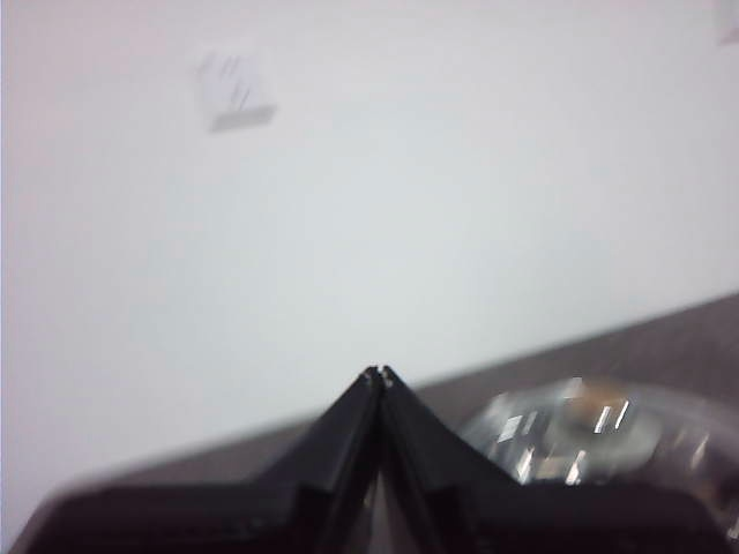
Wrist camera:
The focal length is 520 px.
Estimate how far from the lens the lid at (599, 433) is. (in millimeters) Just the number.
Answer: 345
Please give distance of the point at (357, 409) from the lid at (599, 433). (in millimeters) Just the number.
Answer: 293
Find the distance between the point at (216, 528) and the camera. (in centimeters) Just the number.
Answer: 5.2
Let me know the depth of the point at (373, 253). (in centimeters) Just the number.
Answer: 79.8
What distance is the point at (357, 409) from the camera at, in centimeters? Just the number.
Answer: 10.5
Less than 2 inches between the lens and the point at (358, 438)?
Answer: no
